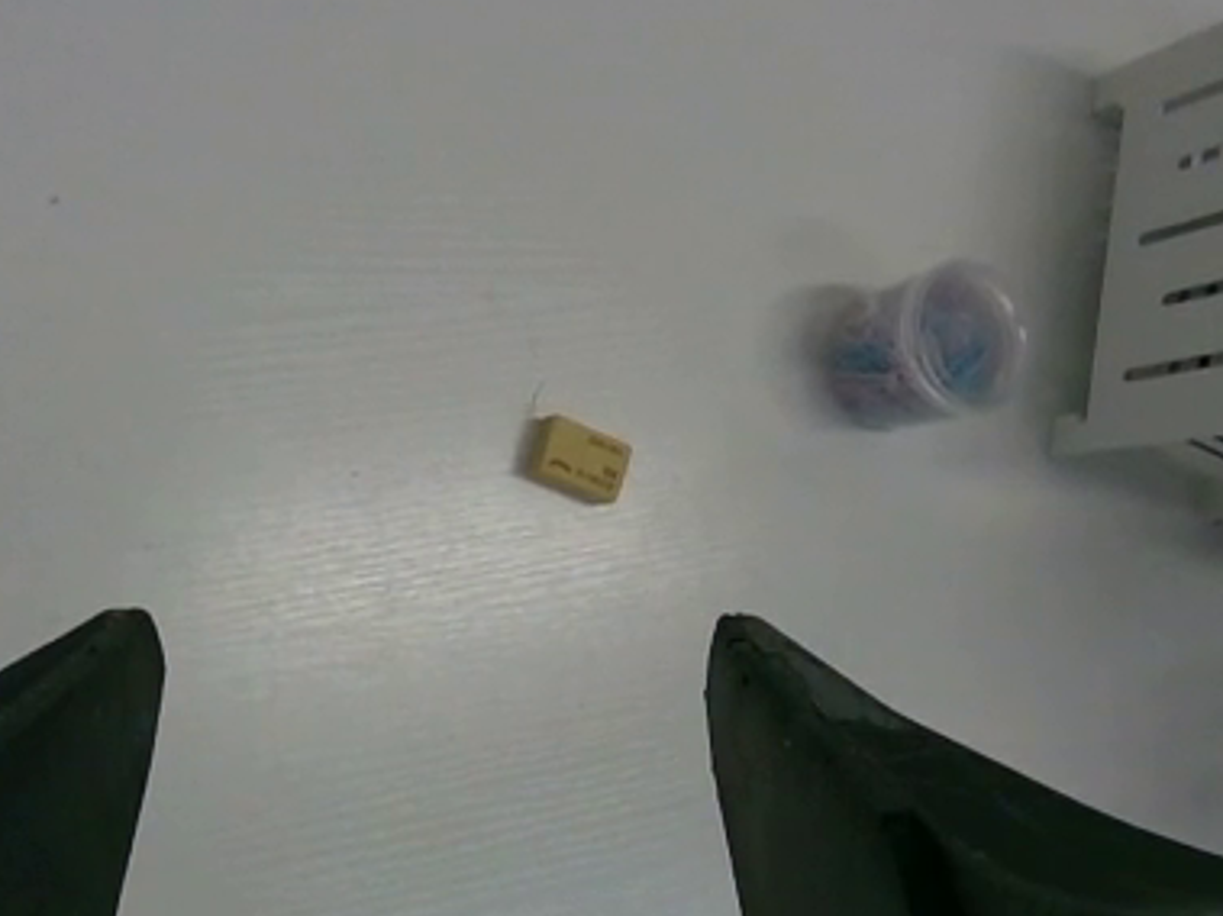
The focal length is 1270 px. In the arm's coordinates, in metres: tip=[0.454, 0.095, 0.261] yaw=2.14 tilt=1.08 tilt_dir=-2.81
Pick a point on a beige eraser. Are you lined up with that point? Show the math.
Beige eraser: at (579, 459)
Going straight down, the gripper lands at: (114, 667)
Offset right in the image ≈ 0.153 m
Offset up in the image ≈ 0.072 m
Image right, in the arm's axes = (cos(yaw), sin(yaw)) = (cos(2.14), sin(2.14)) = (-0.539, 0.842)
Image up, in the arm's axes = (-sin(yaw), cos(yaw)) = (-0.842, -0.539)
Move = offset right × image right + offset up × image up = 0.153 × (-0.539, 0.842) + 0.072 × (-0.842, -0.539) = (-0.143, 0.090) m
Target = tip + move = (0.454, 0.095) + (-0.143, 0.090) = (0.311, 0.185) m
Length of the move = √((-0.143)² + 0.090²) = 0.169 m
Lined up (within 0.02 m)? 0.169 ≥ 0.02, so no
